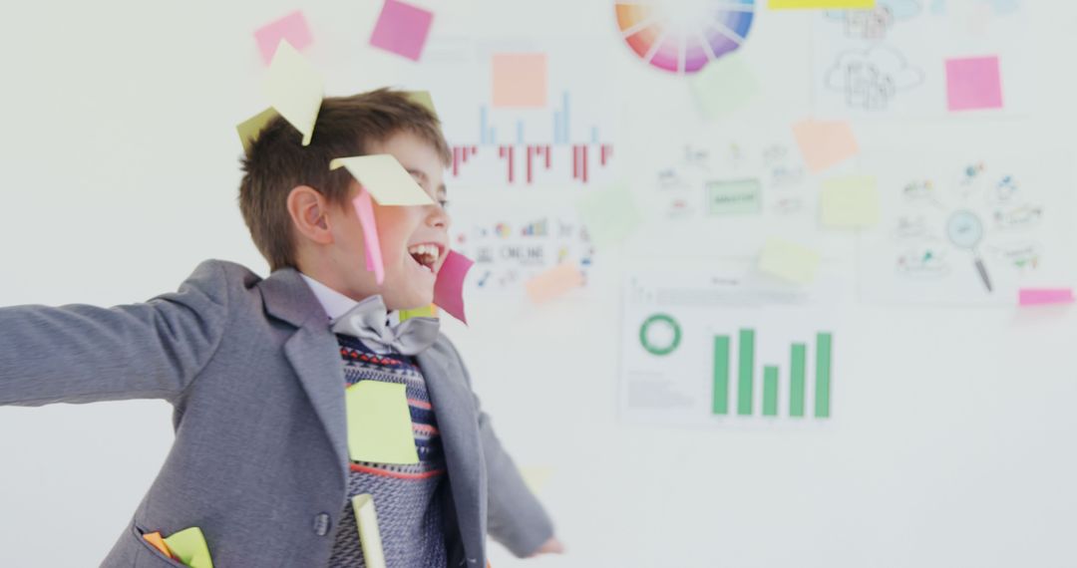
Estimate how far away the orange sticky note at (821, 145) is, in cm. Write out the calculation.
Opposite edges: (800, 152), (852, 129)
Actual size ≈ 8.7 cm
Size in pixels = sqrt((852 - 800)^2 + (152 - 129)^2) = 57 px
Focal length ≈ 960 px
Depth = focal length * actual size / size in pixels = 960 * 8.7 / 57 = 146.5 cm
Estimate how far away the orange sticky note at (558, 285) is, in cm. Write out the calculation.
Opposite edges: (527, 296), (583, 272)
Actual size ≈ 9.6 cm
Size in pixels = sqrt((583 - 527)^2 + (296 - 272)^2) = 61 px
Depth = focal length * actual size / size in pixels = 960 * 9.6 / 61 = 151.1 cm
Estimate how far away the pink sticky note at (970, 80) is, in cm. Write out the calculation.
Opposite edges: (945, 83), (1001, 83)
Actual size ≈ 8.5 cm
Size in pixels = 1001 - 945 = 56 px
Depth = focal length * actual size / size in pixels = 960 * 8.5 / 56 = 145.7 cm
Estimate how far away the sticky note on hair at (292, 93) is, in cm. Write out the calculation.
Opposite edges: (283, 40), (308, 145)
Actual size ≈ 10.0 cm
Size in pixels = sqrt((308 - 283)^2 + (145 - 40)^2) = 108 px
Depth = focal length * actual size / size in pixels = 960 * 10.0 / 108 = 88.9 cm
